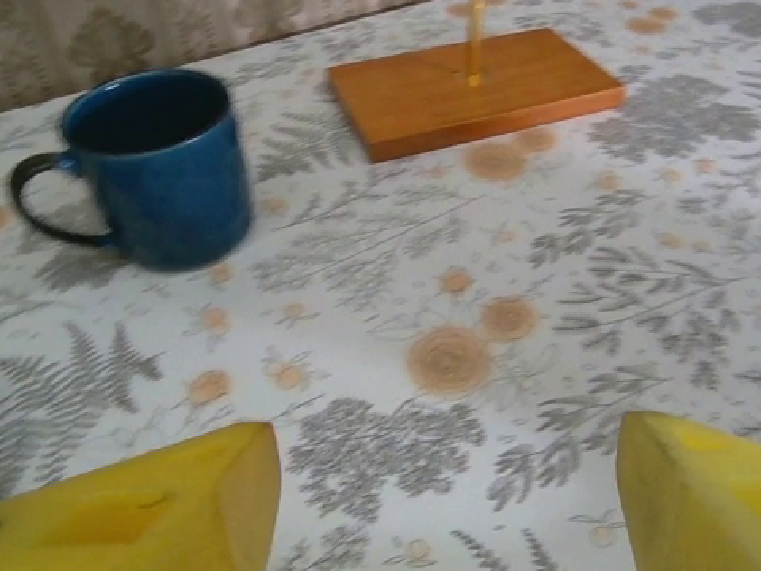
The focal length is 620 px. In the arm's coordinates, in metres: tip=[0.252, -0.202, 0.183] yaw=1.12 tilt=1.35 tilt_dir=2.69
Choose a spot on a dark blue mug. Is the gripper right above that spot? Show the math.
Dark blue mug: pixel (148, 164)
Going straight down, the gripper lands: below the picture
Gap right in the picture ≈ -0.141 m
Gap up in the picture ≈ 0.198 m
Picture right, in the arm's axes = (cos(yaw), sin(yaw)) = (cos(1.12), sin(1.12)) = (0.436, 0.900)
Picture up, in the arm's axes = (-sin(yaw), cos(yaw)) = (-0.900, 0.436)
Move = gap right * picture right + gap up * picture up = -0.141 * (0.436, 0.900) + 0.198 * (-0.900, 0.436) = (-0.240, -0.041) m
New position = tip + move = (0.252, -0.202) + (-0.240, -0.041) = (0.012, -0.243) m
Distance to move = sqrt((-0.240)^2 + (-0.041)^2) = 0.243 m
Lined up (within 0.02 m)? 0.243 >= 0.02, so no
